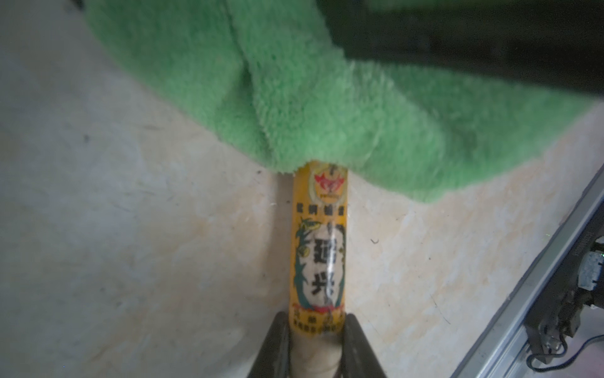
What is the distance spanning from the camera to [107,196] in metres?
0.06

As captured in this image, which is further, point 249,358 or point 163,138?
point 249,358

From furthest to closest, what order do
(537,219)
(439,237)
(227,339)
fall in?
(537,219), (439,237), (227,339)

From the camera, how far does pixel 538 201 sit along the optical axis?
0.18m

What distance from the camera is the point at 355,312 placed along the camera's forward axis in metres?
0.11

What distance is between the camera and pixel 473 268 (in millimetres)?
152

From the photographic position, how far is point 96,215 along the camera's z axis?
0.06 m

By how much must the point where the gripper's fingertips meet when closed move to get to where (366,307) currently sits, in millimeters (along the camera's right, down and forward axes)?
(30, 4, 18)

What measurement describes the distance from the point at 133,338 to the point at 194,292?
2.2 cm

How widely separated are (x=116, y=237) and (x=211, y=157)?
3.6 centimetres

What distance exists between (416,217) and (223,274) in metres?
0.10

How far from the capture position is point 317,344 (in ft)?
0.23

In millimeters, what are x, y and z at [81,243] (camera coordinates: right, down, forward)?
(-67, 12, 61)

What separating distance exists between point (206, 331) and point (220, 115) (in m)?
0.07

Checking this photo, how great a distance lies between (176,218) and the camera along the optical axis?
0.07 meters

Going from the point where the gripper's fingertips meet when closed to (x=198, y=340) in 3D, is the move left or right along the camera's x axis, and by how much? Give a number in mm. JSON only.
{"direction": "left", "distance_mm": 42}

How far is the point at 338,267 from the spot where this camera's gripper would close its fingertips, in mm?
39

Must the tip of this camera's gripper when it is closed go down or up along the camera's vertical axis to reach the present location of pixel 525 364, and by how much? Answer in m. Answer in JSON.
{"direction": "down", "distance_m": 0.097}

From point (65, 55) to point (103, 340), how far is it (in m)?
0.08

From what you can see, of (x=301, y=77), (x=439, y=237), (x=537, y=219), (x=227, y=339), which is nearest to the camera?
(x=301, y=77)

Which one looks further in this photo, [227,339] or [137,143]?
[227,339]

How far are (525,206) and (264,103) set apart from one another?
21.9 centimetres

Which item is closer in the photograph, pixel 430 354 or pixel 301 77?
pixel 301 77

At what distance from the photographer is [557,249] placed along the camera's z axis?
206mm

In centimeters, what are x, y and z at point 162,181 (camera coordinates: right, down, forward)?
(-4.7, -0.5, 6.8)

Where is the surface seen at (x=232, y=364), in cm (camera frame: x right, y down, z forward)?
(-3.1, 6.3, 8.6)

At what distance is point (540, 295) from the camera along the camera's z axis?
0.662ft
